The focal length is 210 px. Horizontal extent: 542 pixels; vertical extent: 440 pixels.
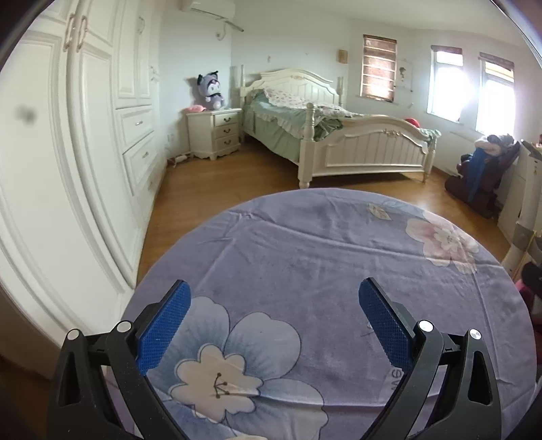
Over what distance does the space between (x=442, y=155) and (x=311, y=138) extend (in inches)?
110.34

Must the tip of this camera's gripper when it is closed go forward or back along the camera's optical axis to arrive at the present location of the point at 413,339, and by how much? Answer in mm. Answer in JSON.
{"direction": "back", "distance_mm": 72}

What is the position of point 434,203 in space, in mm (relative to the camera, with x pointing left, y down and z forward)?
(-1665, -228, 1670)

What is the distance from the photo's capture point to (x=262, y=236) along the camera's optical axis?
10.46 inches

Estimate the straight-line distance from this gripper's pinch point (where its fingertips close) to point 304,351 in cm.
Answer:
7.6

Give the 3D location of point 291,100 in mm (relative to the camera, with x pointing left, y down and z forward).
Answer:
(-289, -1902, 2750)

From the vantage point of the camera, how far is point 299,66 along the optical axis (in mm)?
2757

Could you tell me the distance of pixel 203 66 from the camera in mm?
2070

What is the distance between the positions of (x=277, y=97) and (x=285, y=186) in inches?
71.49

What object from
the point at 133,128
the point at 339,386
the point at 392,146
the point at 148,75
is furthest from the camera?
the point at 392,146

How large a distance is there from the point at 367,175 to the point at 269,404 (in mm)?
2332

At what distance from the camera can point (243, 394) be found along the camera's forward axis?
11.7 centimetres

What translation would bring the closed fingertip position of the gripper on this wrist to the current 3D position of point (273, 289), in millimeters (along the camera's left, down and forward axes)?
(-1, 29, 73)

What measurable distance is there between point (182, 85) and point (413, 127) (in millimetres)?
2651

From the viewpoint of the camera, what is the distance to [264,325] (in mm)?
169

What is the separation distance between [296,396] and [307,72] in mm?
3874

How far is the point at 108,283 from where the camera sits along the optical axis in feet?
1.734

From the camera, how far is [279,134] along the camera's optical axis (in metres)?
1.790

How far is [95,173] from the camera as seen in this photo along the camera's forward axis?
0.507 m

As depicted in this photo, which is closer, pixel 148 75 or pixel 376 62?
pixel 148 75

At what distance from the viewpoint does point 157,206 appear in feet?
4.789

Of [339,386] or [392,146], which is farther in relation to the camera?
[392,146]

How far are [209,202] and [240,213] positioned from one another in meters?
1.287

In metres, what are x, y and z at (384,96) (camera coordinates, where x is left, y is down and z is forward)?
(-2.149, -2.459, 2.995)

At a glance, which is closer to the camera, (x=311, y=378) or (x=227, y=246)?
(x=311, y=378)

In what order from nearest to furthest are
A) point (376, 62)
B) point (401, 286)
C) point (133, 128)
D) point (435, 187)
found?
point (401, 286) → point (133, 128) → point (435, 187) → point (376, 62)

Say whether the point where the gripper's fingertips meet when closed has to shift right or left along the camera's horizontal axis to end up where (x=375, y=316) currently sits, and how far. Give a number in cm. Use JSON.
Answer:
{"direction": "right", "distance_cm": 5.1}
